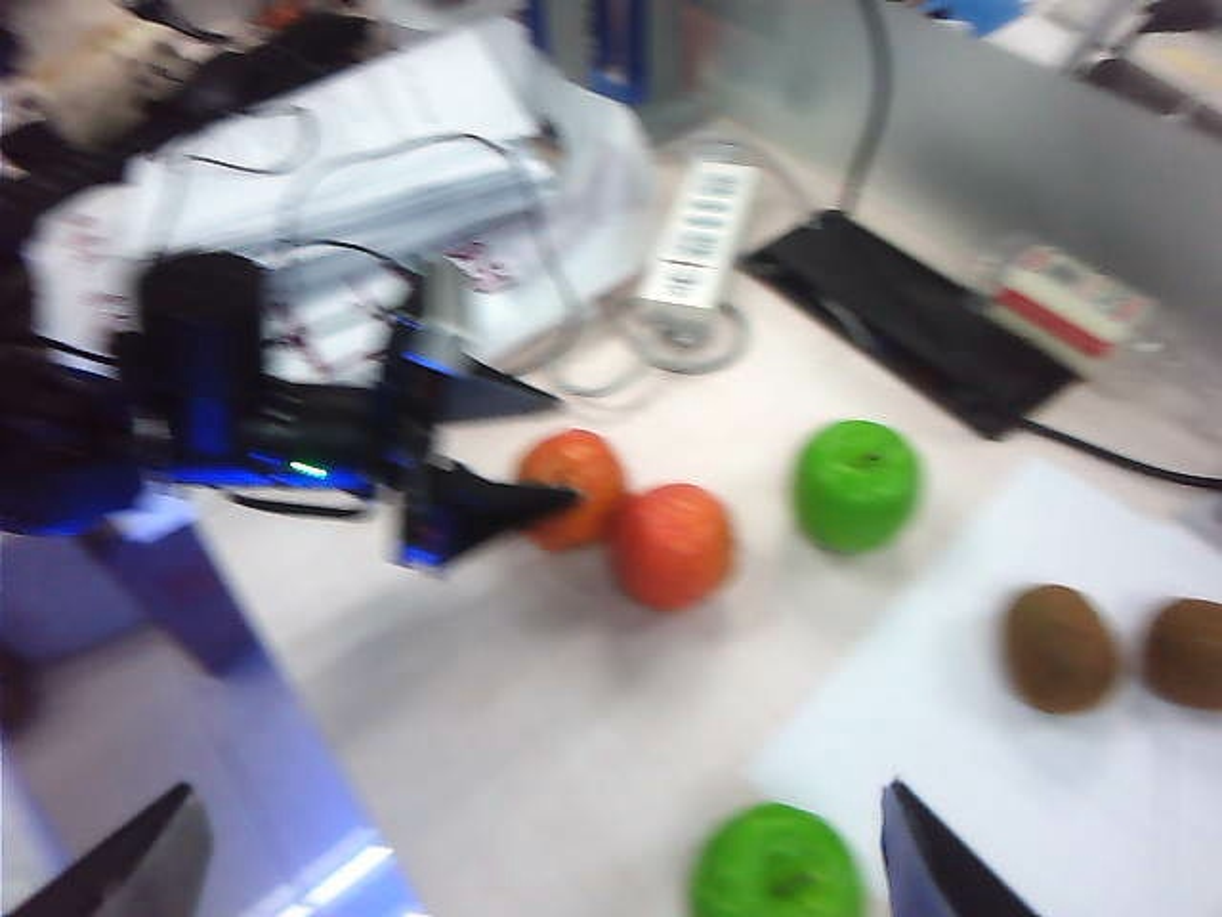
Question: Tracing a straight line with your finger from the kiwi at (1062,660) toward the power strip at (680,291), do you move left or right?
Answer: left

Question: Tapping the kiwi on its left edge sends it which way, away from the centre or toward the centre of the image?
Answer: away from the centre

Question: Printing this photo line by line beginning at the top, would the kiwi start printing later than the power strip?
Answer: yes

